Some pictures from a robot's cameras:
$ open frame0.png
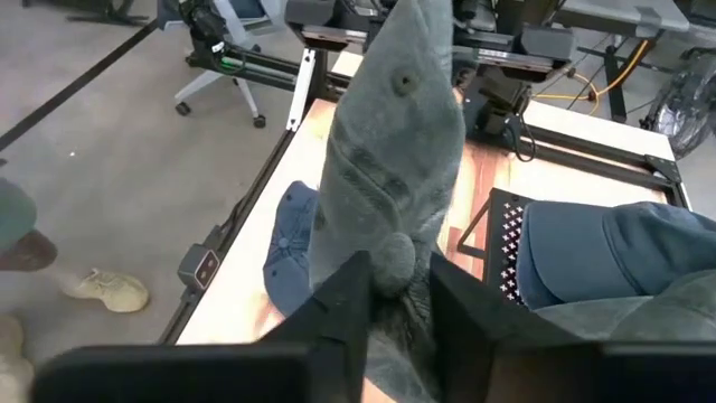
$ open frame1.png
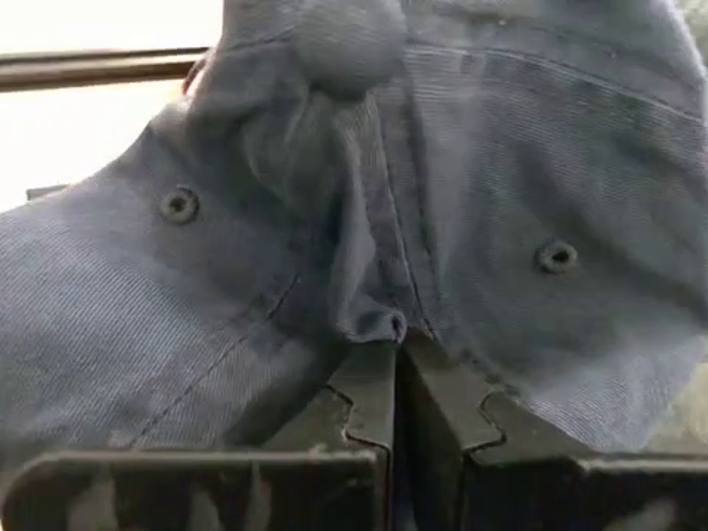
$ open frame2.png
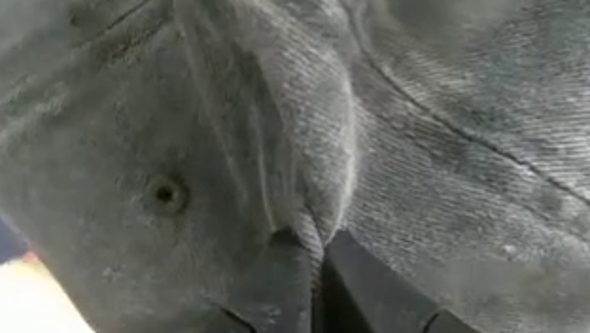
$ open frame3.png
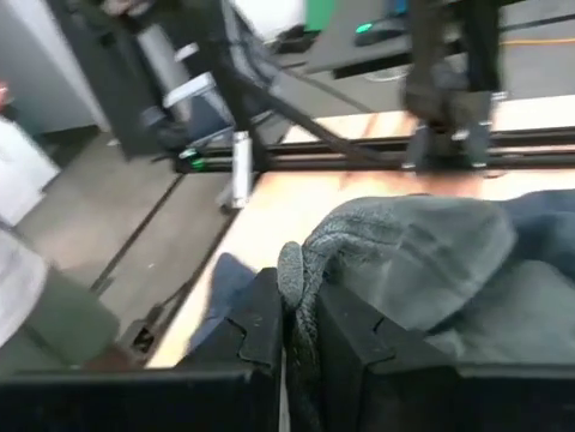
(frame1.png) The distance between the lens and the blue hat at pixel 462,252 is 10 centimeters.
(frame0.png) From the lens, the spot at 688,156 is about 214 centimeters away.
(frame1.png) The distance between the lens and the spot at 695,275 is 10 centimeters.
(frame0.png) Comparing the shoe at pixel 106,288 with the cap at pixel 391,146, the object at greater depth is the shoe.
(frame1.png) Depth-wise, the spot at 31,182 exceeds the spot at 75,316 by 23 centimeters.
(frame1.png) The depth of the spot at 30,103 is 34 centimeters.
